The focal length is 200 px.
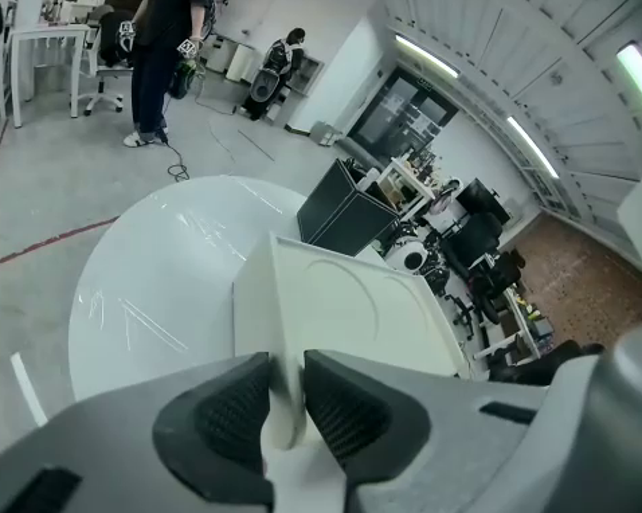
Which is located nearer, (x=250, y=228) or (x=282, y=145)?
(x=250, y=228)

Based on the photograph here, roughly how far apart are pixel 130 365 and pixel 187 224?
6.37 inches

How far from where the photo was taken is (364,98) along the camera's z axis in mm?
4348

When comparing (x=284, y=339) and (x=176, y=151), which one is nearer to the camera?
(x=284, y=339)

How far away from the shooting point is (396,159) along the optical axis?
2159mm

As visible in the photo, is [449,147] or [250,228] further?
[449,147]

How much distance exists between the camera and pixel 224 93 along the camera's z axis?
2567mm

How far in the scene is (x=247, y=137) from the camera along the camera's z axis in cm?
215.3

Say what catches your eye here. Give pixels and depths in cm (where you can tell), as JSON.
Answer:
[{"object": "box", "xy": [348, 309], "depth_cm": 17.6}, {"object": "person", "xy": [168, 32]}]

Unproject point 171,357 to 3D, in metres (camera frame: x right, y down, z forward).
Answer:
(-0.118, 0.085, 0.127)

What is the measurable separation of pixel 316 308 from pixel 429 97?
620.0 centimetres

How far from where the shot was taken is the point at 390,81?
4248 mm

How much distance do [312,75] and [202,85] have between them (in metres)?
1.747

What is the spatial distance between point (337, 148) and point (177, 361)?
5338 mm

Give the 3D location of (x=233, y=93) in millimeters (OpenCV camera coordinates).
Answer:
(-1395, -2833, 2697)

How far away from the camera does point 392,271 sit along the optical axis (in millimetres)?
254

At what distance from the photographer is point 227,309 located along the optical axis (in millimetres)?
185

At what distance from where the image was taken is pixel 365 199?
247 millimetres
